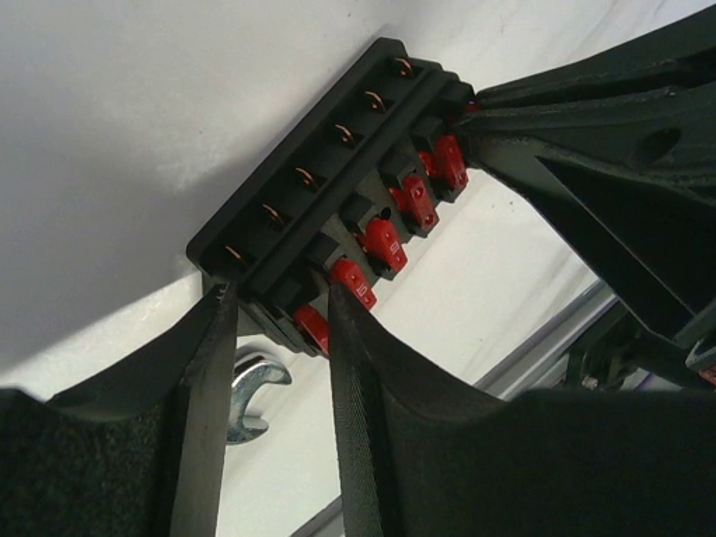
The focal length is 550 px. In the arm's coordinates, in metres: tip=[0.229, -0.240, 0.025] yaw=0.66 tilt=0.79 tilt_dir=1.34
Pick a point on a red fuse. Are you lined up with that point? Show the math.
Red fuse: at (345, 272)
Where the gripper would land if lowered vertically: (259, 288)
Error right in the picture ≈ 0.015 m
Error up in the picture ≈ 0.008 m
Picture right, in the arm's axes = (cos(yaw), sin(yaw)) = (cos(0.66), sin(0.66)) = (0.790, 0.613)
Picture up, in the arm's axes = (-sin(yaw), cos(yaw)) = (-0.613, 0.790)
Move = error right × picture right + error up × picture up = 0.015 × (0.790, 0.613) + 0.008 × (-0.613, 0.790) = (0.007, 0.016) m
Goal = tip + move = (0.229, -0.240) + (0.007, 0.016) = (0.236, -0.224) m
Distance to move = √(0.007² + 0.016²) = 0.017 m
Lined up (within 0.02 m)? 0.017 < 0.02, so yes
